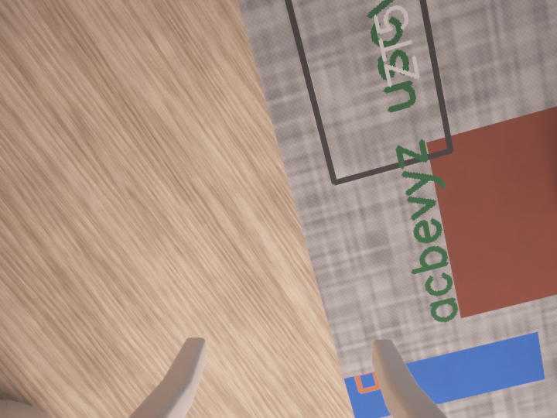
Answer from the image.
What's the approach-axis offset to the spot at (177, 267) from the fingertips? It's 13.2 cm.
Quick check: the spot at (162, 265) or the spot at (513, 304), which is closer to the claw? It would be the spot at (162, 265).
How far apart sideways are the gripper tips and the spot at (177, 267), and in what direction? Should be 7.1 cm to the left.
